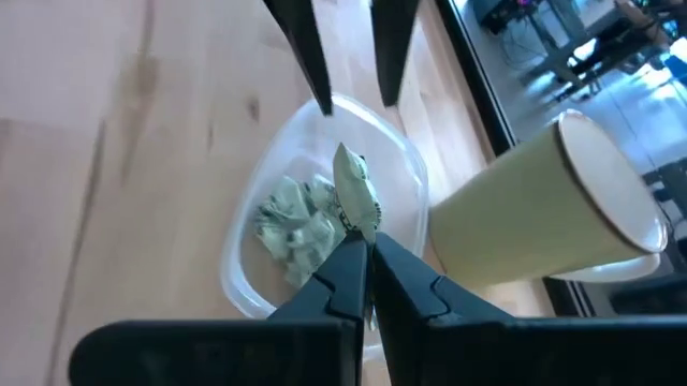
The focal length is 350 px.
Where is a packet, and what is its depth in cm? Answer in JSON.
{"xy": [355, 191], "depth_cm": 11.1}
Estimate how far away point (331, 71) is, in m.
0.304
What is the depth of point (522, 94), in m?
2.816
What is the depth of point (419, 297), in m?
0.067
